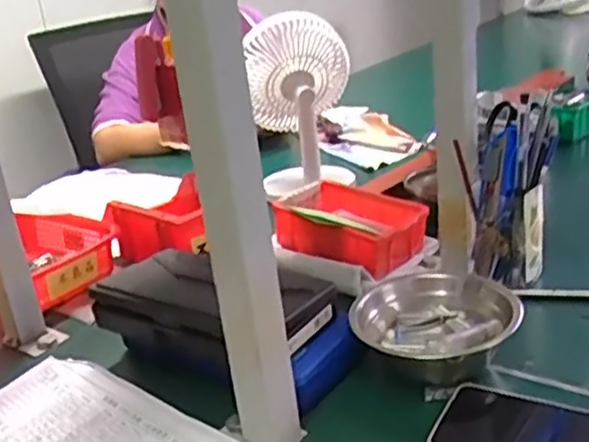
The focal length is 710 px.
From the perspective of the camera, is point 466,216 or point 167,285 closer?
point 167,285

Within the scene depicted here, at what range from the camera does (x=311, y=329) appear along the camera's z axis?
0.551 m

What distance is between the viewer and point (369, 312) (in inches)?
22.52

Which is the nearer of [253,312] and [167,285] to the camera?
[253,312]

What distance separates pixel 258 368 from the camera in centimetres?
46.9

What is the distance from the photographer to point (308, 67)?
2.949 feet

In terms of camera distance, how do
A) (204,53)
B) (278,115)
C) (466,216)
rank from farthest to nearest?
(278,115), (466,216), (204,53)

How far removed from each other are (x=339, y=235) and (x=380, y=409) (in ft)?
0.716

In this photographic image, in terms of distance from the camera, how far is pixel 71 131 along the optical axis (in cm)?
152.0

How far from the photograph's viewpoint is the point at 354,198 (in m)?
0.779

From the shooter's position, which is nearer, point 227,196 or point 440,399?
point 227,196

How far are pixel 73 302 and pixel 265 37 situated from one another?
393 millimetres

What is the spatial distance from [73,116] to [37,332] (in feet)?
3.019

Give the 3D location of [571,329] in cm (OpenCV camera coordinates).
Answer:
(23.1, 9.0, 60.1)

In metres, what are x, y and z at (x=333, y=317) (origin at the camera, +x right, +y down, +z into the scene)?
(0.031, 0.078, 0.577)

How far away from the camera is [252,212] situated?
0.430 metres

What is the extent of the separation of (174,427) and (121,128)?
0.748 metres

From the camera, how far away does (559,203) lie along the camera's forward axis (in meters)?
1.037

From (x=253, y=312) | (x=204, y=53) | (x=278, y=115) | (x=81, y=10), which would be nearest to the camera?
(x=204, y=53)

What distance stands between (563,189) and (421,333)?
0.566 metres

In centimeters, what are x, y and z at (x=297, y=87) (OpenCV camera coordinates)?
(0.4, -16.6, 89.4)

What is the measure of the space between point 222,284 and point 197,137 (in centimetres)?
9.7

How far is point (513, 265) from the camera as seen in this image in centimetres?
66.3
